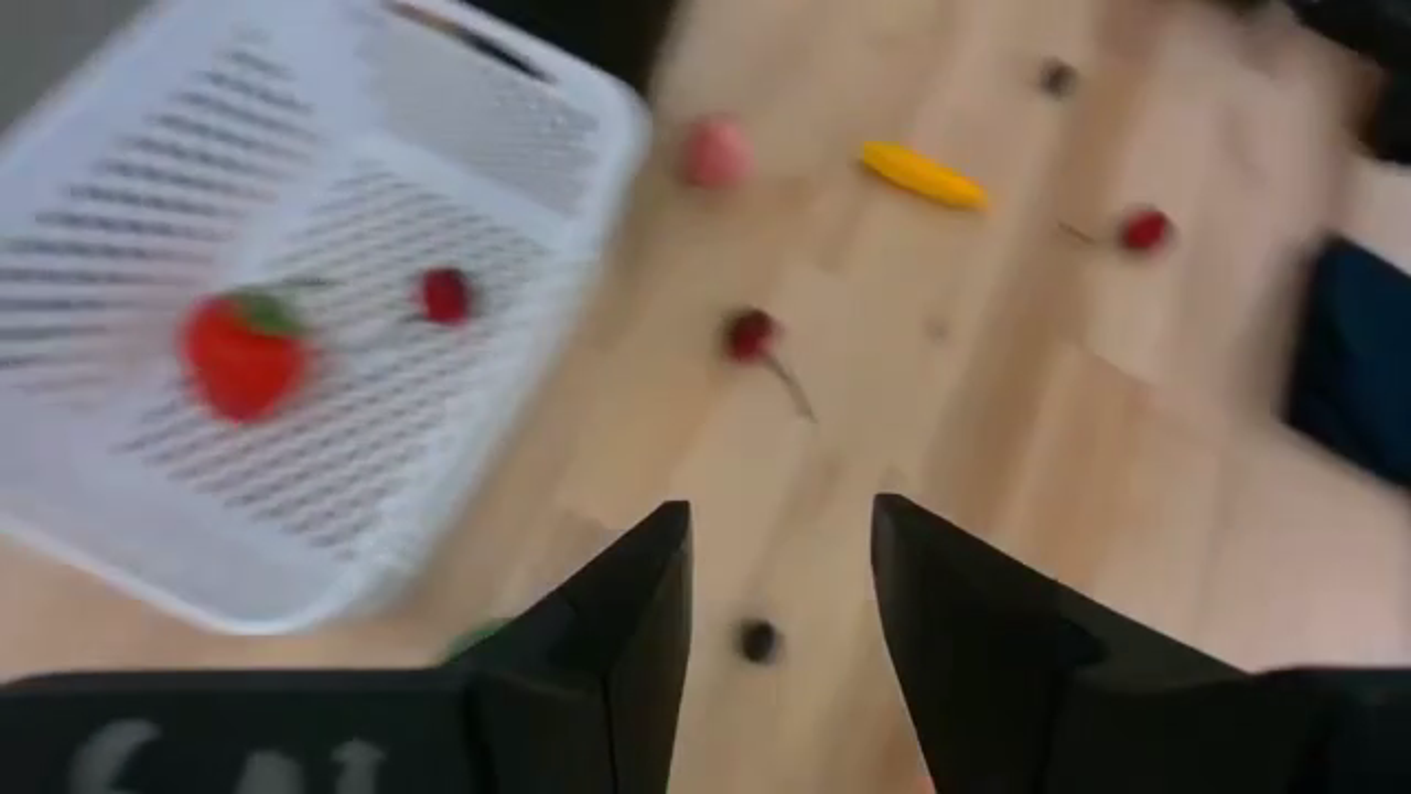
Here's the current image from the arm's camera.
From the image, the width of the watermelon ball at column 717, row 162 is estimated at 3.1 centimetres.
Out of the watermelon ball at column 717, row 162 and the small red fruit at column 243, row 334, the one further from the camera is the watermelon ball.
